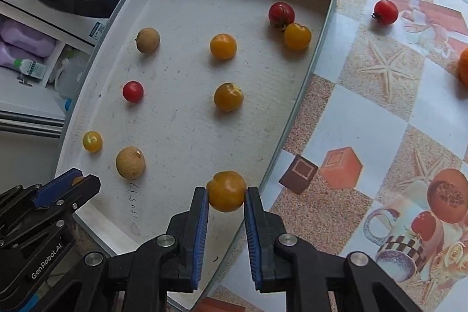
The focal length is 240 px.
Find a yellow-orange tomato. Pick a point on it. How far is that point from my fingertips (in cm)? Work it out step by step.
Where the fingertips would meet: pixel (226, 201), depth ≈ 12.9 cm
Yellow-orange tomato: pixel (225, 191), depth ≈ 12.6 cm
Forward = object depth - fingertip depth = 12.6 - 12.9 = -0.3 cm
Right of the fingertips ≈ 0.0 cm
Down from the fingertips ≈ -0.7 cm
Distance = √(forward² + right² + down²) = √((-0.3)² + 0.0² + (-0.7)²) = 0.8 cm
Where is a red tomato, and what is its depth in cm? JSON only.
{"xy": [385, 11], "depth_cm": 13.9}
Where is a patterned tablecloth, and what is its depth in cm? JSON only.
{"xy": [385, 142], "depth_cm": 14.8}
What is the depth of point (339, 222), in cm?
15.3
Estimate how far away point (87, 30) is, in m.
0.753
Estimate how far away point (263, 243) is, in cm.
7.5
